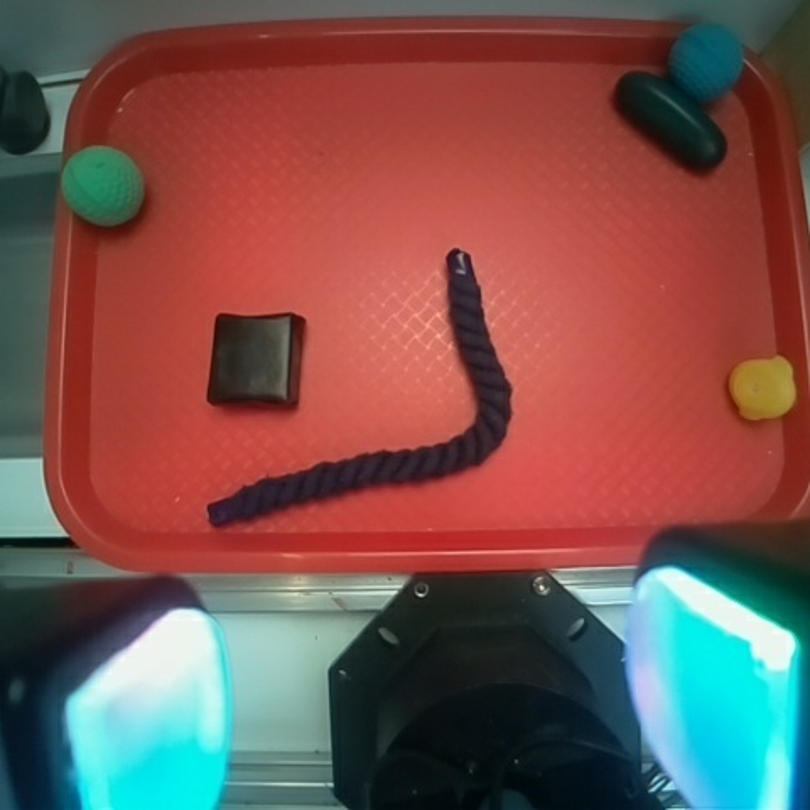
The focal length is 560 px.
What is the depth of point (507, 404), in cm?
27.8
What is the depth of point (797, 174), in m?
0.298
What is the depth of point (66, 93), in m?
0.310
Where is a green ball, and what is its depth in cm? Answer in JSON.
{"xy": [102, 183], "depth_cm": 26.7}
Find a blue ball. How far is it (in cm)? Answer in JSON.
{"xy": [706, 61], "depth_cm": 29.1}
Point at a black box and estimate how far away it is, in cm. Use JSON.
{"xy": [255, 361], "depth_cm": 26.7}
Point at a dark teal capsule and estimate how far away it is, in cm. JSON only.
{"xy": [672, 120], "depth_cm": 29.7}
